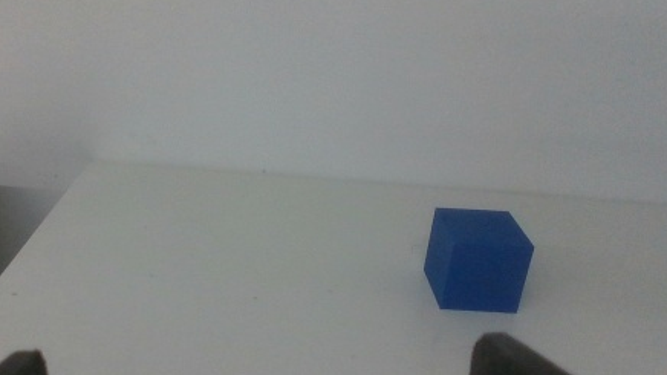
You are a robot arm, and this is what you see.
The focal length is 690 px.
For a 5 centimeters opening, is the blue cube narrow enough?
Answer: no
